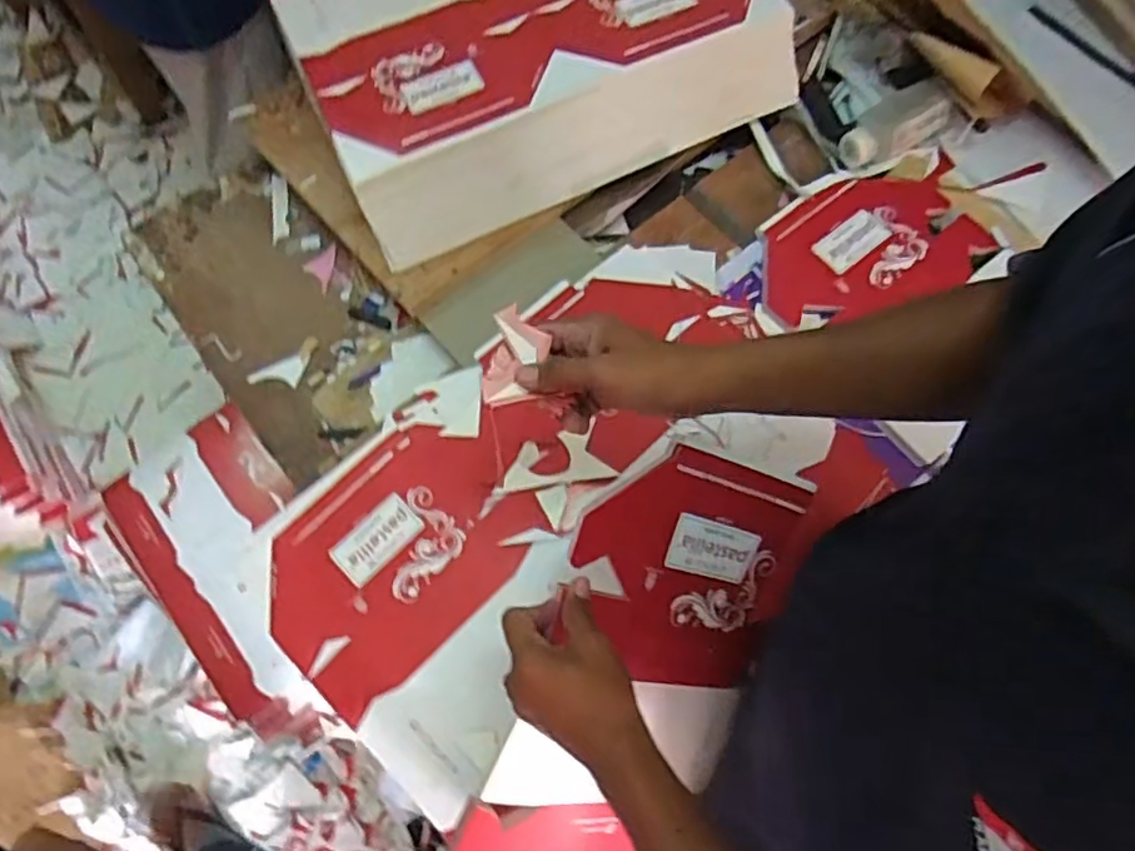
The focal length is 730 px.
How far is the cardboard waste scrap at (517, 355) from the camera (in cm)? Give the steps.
Opposite edges: (512, 308), (494, 405)
Real size ≈ 7.1 cm
Size in pixels = √((512 − 494)² + (405 − 308)²) = 99 px
Depth = focal length × real size / size in pixels = 730 × 7.1 / 99 = 52.4 cm
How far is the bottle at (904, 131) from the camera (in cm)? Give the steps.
Opposite edges: (837, 155), (953, 101)
Real size ≈ 15.0 cm
Size in pixels = √((953 − 837)² + (155 − 101)²) = 128 px
Depth = focal length × real size / size in pixels = 730 × 15.0 / 128 = 85.5 cm
